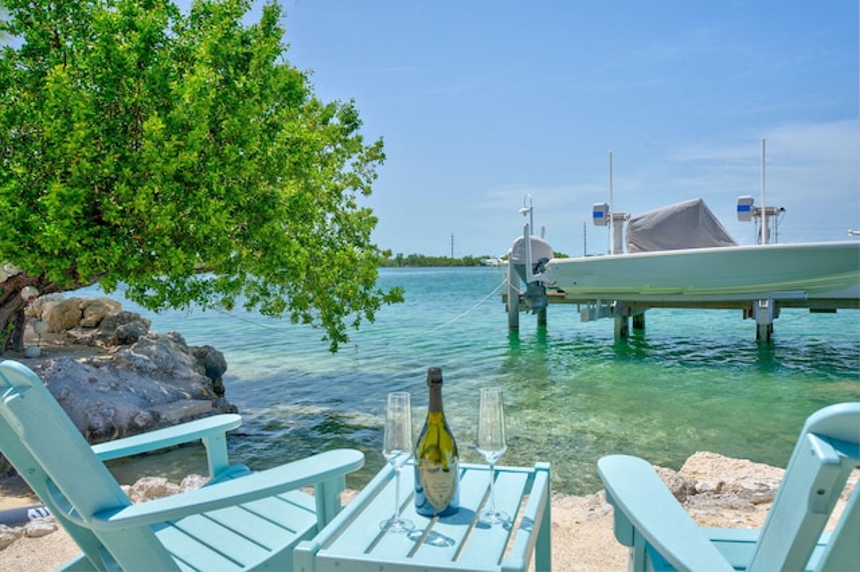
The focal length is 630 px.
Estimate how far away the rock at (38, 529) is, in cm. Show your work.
Endpoints: (23, 530), (56, 526)
True span ≈ 18.6 cm
Apparent span = √((56 - 23)² + (530 - 526)²) = 33 px
Distance from the camera = focal length · true span / apparent span = 630 · 18.6 / 33 = 355.1 cm
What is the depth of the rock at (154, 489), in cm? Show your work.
Endpoints: (128, 495), (177, 483)
True span ≈ 31.7 cm
Apparent span = √((177 - 128)² + (495 - 483)²) = 50 px
Distance from the camera = focal length · true span / apparent span = 630 · 31.7 / 50 = 399.4 cm
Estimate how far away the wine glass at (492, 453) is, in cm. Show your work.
Endpoints: (489, 387), (494, 524)
True span ≈ 38.5 cm
Apparent span = √((494 - 489)² + (524 - 387)²) = 137 px
Distance from the camera = focal length · true span / apparent span = 630 · 38.5 / 137 = 177.0 cm
